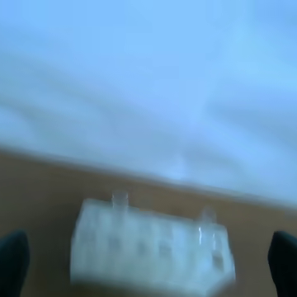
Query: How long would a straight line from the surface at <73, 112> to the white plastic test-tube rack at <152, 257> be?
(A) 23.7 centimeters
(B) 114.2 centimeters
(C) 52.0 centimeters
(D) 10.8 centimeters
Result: (A)
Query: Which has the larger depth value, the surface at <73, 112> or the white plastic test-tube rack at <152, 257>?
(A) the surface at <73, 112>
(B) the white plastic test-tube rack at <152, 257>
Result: (A)
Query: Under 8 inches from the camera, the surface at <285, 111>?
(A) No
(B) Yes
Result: (A)
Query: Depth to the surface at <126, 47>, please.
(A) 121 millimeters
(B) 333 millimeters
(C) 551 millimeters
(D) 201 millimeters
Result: (B)
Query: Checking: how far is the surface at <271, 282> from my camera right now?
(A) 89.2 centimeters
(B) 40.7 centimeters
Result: (B)
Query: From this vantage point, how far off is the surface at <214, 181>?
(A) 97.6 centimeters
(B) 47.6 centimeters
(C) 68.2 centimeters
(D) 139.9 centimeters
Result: (B)
